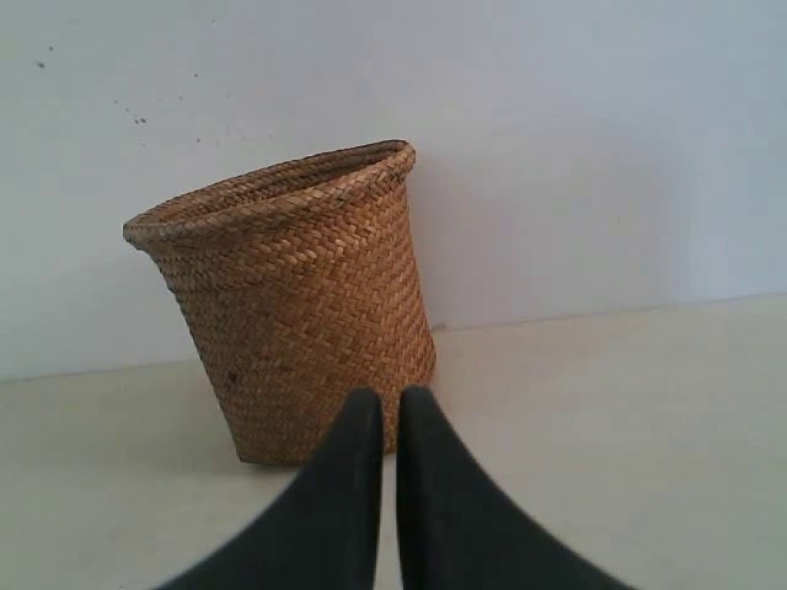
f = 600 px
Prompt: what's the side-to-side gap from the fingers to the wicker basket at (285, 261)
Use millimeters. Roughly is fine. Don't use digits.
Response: Seventy-three millimetres left.

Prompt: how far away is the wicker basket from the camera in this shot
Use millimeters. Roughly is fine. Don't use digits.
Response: Four hundred forty-two millimetres.

